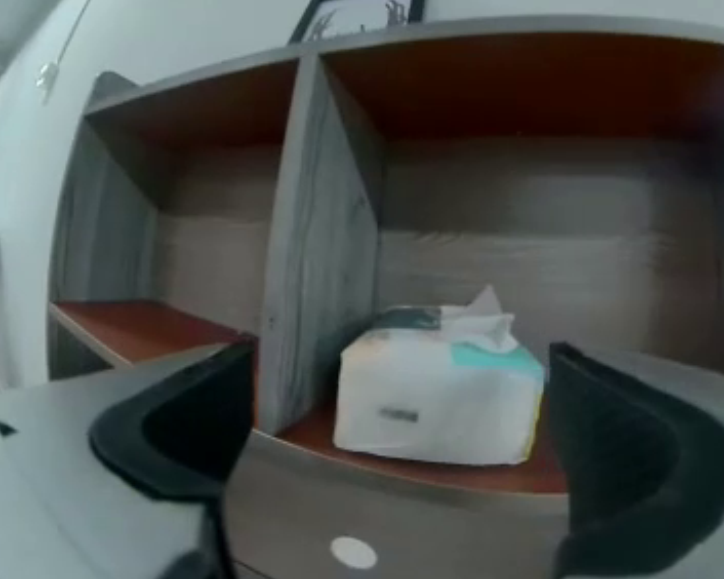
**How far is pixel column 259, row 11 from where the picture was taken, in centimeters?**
31.8 cm.

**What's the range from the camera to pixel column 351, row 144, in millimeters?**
198 mm.

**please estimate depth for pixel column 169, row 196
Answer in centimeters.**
36.8 cm.

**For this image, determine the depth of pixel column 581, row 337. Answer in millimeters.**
222 mm.

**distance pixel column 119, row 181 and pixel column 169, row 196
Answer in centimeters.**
6.9 cm.

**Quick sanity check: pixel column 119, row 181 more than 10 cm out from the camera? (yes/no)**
Yes.

